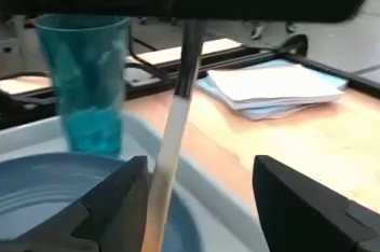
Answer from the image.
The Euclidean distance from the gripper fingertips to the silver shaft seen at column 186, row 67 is 0.032 meters.
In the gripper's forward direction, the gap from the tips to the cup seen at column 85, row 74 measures 0.229 meters.
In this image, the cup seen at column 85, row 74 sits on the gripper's left.
